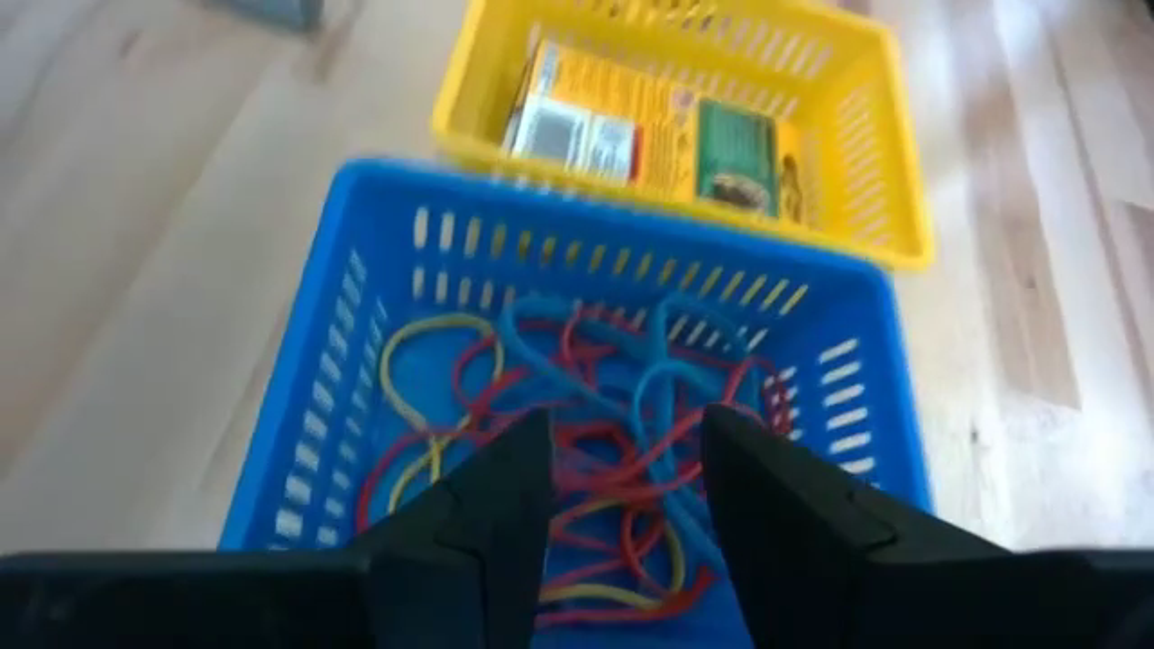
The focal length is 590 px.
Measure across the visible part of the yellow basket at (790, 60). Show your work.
True size ≈ 15.2 cm
Edges: (457, 44), (915, 150)
Size in the image = sqrt((915 - 457)^2 + (150 - 44)^2) = 470 px
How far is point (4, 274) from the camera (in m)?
0.166
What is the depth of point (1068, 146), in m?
0.323
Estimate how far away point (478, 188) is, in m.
0.145
